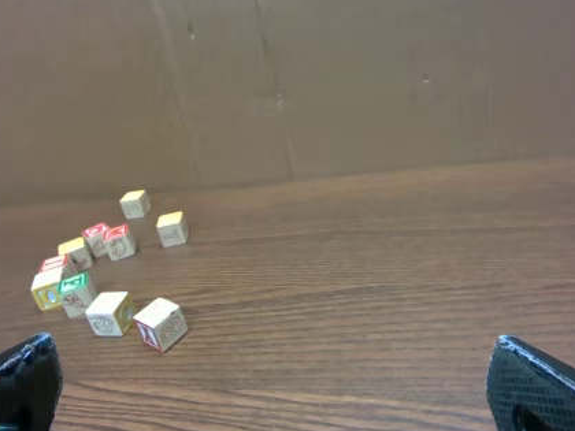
Question: Looking at the image, how far left or right of the fingertips is the pale block at <108, 312> (cm)?
Answer: left: 14.7 cm

Question: How far away does the pale block at <108, 312> sit from the point where this was shot (cm)?
Answer: 39.8 cm

